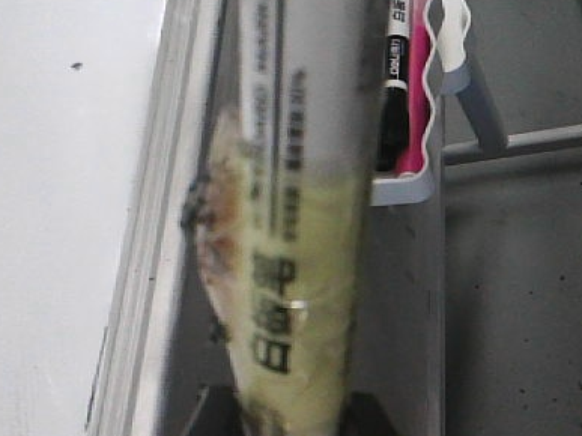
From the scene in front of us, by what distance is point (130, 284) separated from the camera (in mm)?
221

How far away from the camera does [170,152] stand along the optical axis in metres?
0.24

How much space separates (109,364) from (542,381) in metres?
0.87

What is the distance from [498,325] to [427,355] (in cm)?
45.4

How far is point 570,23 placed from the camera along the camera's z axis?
1224mm

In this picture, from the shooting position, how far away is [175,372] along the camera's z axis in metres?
0.22

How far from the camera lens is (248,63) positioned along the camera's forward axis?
0.08 meters

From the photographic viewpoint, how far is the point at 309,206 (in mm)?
85

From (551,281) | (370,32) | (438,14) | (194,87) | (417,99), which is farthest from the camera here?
(551,281)

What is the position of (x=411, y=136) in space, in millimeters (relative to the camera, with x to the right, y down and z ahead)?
(63, -43, 390)

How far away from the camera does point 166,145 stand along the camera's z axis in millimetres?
241

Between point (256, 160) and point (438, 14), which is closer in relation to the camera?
point (256, 160)

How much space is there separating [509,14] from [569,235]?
434 mm

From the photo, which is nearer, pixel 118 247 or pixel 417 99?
pixel 118 247

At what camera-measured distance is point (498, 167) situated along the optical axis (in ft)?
3.73

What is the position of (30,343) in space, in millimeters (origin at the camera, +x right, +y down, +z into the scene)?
(-73, 35, 208)

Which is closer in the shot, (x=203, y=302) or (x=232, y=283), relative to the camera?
(x=232, y=283)

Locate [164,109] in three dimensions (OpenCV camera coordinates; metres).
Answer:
(-0.042, -0.036, 0.247)

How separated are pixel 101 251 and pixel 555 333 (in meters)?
0.89

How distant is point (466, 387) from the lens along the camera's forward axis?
101.3 centimetres

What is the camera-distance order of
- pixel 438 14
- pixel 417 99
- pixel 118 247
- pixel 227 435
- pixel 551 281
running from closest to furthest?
pixel 227 435
pixel 118 247
pixel 417 99
pixel 438 14
pixel 551 281

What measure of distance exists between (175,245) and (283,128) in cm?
15.1
